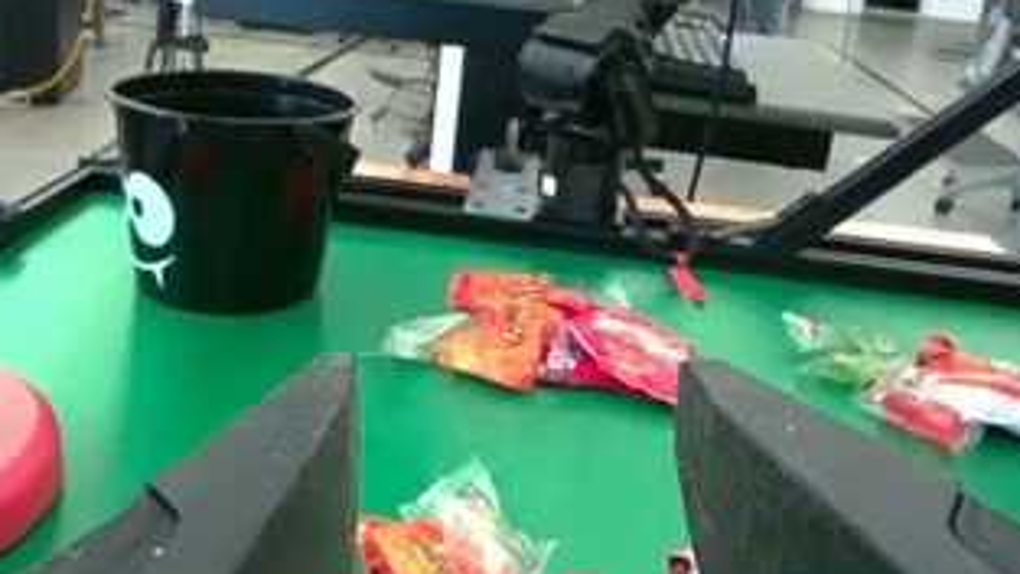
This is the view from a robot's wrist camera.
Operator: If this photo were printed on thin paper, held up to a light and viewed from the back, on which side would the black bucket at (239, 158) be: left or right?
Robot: right
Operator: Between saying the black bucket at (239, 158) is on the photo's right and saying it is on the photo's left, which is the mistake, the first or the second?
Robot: the first
